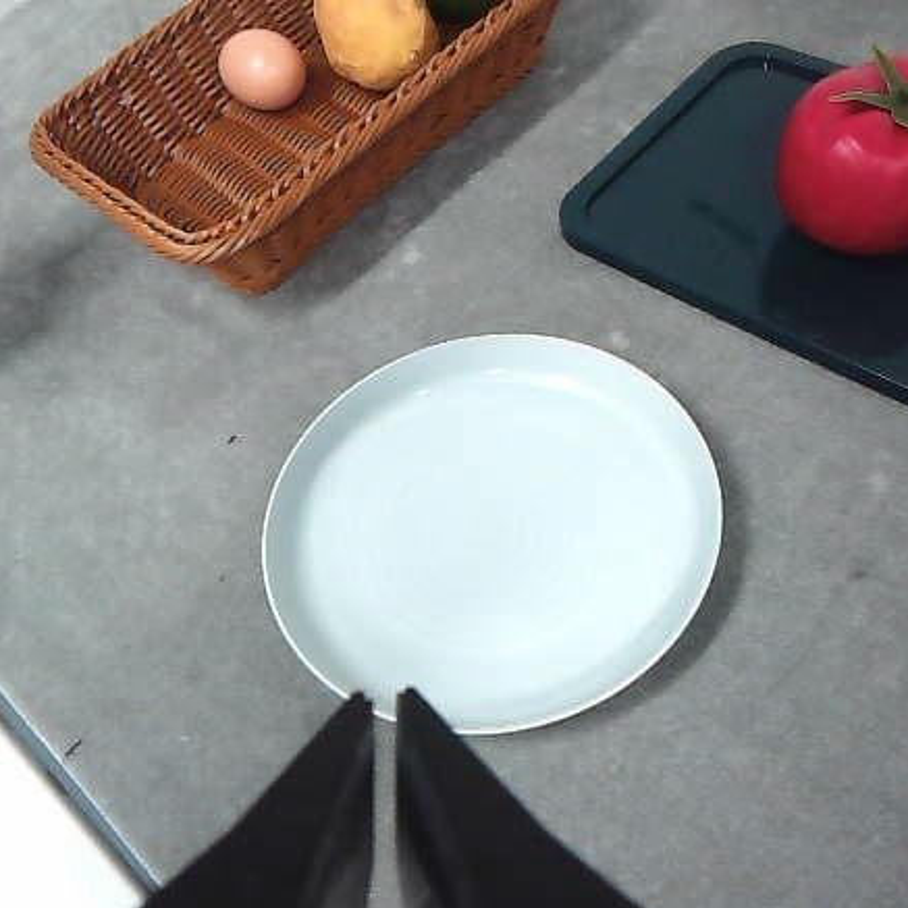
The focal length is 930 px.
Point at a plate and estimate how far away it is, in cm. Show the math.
Location: (493, 530)
Edge pixels: (283, 464), (706, 596)
Size in pixels = √((706 - 283)² + (596 - 464)²) = 443 px
Real size ≈ 18.5 cm
Distance = focal length · real size / size in pixels = 930 · 18.5 / 443 = 38.8 cm
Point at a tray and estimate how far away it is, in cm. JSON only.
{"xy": [697, 208], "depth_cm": 45.3}
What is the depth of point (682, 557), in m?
0.359
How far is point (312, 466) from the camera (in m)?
0.421
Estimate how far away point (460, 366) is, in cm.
43.0
